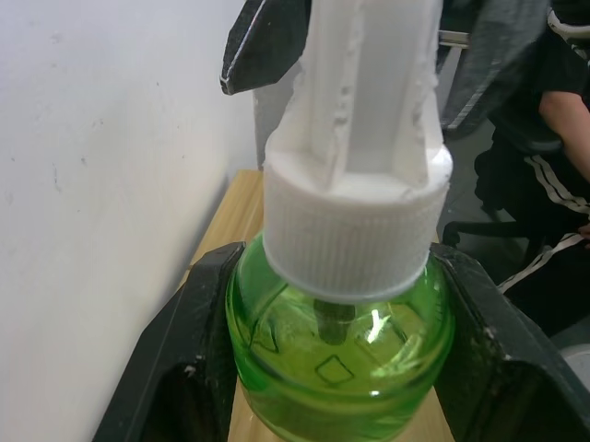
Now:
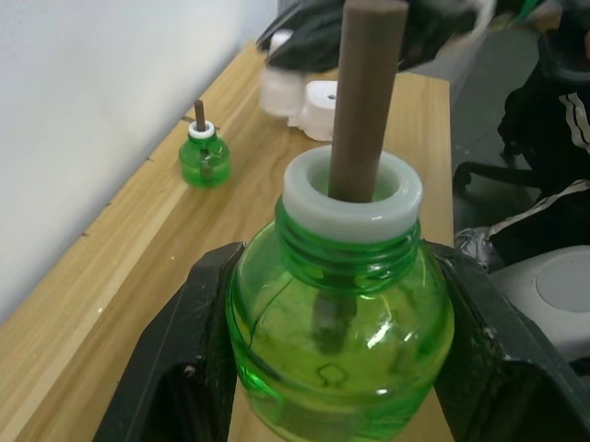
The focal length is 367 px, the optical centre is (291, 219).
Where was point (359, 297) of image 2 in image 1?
moved
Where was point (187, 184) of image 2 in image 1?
hidden
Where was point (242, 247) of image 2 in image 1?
on the gripper
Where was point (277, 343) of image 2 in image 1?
moved
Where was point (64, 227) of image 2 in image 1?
[93, 405]
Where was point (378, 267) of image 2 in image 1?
moved
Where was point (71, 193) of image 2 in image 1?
[98, 369]
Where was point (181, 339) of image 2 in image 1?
on the gripper
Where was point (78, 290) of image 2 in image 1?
out of view
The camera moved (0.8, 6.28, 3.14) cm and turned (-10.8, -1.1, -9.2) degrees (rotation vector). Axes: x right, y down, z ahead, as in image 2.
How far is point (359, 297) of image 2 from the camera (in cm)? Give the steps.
Match in image 1: it moved, so can't triangulate
Estimated depth ≈ 6.3 cm
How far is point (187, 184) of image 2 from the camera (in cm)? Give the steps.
Match in image 1: hidden, so can't triangulate
Estimated depth ≈ 33.8 cm
